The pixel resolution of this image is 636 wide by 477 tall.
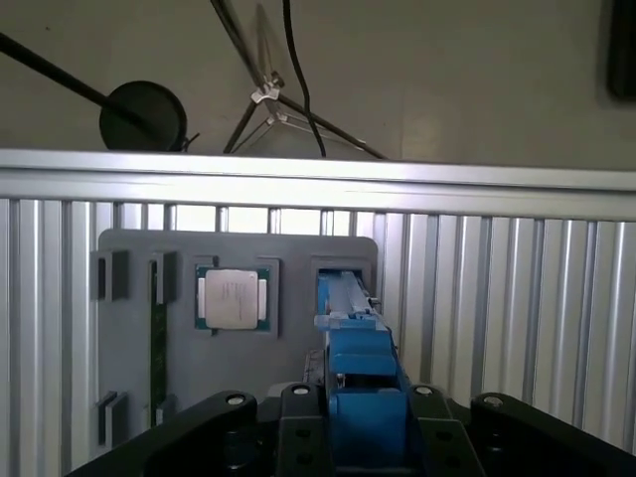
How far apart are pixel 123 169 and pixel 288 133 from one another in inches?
31.41

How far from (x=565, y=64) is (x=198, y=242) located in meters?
1.230

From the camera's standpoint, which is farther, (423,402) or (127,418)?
(127,418)

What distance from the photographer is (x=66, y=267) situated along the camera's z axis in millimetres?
296

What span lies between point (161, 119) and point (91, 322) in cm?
87.1

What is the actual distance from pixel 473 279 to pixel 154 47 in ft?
3.681

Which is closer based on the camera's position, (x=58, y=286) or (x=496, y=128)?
(x=58, y=286)

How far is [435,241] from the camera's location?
0.980 ft

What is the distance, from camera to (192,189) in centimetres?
29.6

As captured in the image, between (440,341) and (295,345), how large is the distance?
0.110 m

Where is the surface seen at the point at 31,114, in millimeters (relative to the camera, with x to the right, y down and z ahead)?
(-801, -362, 1088)

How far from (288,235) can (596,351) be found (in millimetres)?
252

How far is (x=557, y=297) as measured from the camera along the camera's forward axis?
0.299 m

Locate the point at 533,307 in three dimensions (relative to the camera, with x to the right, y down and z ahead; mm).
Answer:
(165, 49, 300)

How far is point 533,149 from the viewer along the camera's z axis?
109.2 centimetres

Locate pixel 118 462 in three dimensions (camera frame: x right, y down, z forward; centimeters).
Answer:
(-4.0, 4.4, 7.8)

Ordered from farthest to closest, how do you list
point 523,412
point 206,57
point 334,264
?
1. point 206,57
2. point 334,264
3. point 523,412

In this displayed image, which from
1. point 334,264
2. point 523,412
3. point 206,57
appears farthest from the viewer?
point 206,57

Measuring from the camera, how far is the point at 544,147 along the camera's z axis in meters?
1.092

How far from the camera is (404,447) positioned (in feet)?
0.346

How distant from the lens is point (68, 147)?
1.086m

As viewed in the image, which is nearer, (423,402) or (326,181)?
(423,402)

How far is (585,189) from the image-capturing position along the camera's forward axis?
30.1 centimetres
